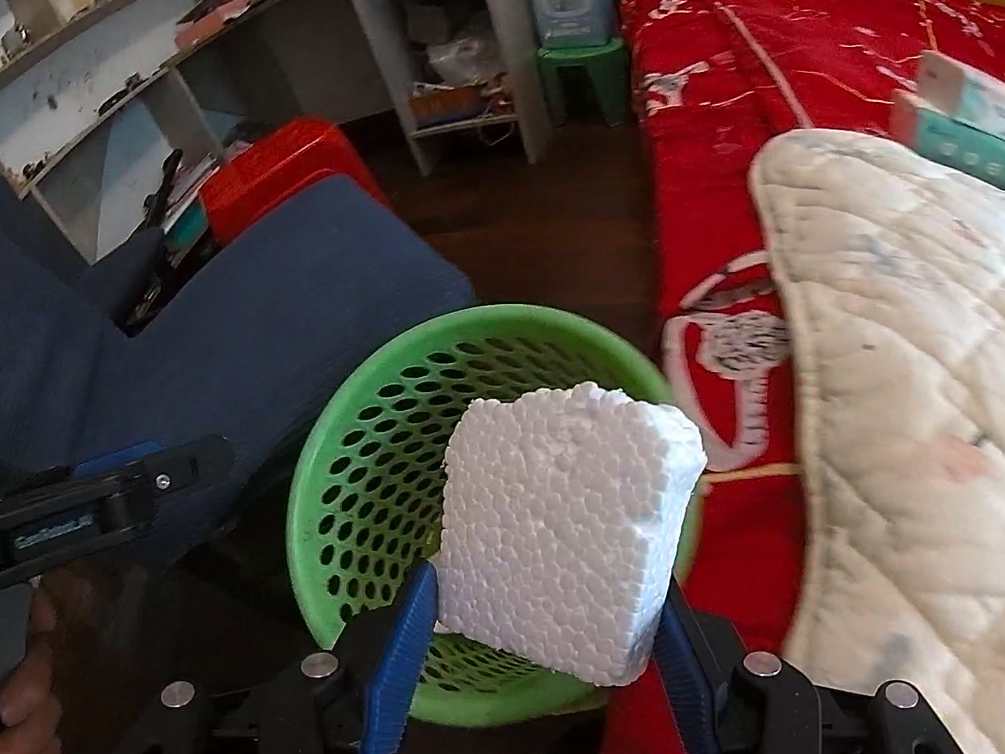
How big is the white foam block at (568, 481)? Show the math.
True size ≈ 6.0 cm
Edges: (519, 653), (596, 385)
Size in pixels = √((596 - 519)² + (653 - 385)²) = 279 px
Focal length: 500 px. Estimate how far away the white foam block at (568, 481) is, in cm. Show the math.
Distance = focal length · true size / size in pixels = 500 · 6.0 / 279 = 10.8 cm
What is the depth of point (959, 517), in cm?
13.9
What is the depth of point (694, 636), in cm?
8.5
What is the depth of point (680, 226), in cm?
38.6
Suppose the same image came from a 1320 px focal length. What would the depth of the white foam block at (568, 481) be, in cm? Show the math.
Distance = focal length · true size / size in pixels = 1320 · 6.0 / 279 = 28.4 cm
